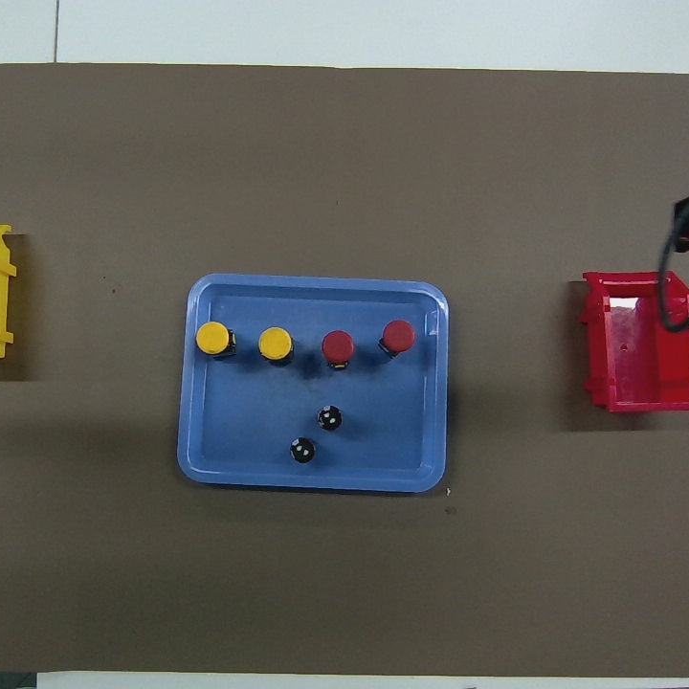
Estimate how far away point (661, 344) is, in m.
0.84
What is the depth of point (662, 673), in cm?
81.1
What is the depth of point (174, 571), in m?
0.82
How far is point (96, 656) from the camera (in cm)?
81.3
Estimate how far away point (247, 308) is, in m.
0.86
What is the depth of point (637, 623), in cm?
81.4
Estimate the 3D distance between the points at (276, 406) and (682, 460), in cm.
52.8
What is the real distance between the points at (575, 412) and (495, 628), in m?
0.29
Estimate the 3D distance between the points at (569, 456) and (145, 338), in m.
0.57
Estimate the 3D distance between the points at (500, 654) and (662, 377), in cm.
40.4
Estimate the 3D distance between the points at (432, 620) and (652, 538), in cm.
29.8
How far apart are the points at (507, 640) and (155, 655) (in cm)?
43.8
